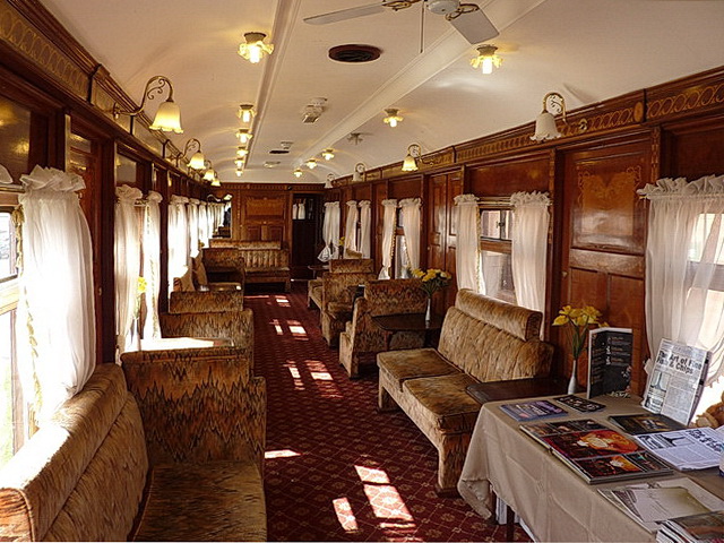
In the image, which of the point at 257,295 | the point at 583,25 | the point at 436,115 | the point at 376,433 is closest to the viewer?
the point at 583,25

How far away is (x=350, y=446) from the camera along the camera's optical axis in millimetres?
4406

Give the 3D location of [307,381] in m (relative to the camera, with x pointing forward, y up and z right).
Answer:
(6.11, -1.17, -0.58)

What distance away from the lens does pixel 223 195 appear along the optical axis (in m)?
15.0

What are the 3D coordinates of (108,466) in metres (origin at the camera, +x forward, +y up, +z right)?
(2.28, -0.77, -1.01)

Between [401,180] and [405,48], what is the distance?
5031mm

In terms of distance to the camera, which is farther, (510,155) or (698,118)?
(510,155)

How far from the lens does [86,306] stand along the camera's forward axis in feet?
9.73

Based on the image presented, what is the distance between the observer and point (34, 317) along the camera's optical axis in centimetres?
258

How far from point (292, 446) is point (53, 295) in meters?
2.31

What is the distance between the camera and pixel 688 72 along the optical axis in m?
3.09

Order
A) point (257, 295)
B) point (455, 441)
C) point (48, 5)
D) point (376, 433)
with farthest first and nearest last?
point (257, 295), point (376, 433), point (455, 441), point (48, 5)

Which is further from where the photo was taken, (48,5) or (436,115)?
(436,115)

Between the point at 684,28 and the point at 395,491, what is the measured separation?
3.06m

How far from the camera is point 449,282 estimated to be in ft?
22.6

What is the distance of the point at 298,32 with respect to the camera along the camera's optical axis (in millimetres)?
3766

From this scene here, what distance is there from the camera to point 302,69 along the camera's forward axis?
4719mm

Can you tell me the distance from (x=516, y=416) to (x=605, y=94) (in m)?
2.26

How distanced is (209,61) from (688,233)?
3.45m

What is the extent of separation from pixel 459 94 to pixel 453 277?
2558 millimetres

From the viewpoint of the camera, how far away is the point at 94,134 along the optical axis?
12.7ft

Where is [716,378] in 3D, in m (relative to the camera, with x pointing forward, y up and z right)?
(2.95, -0.55, 1.82)

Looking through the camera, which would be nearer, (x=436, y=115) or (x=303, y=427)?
(x=303, y=427)
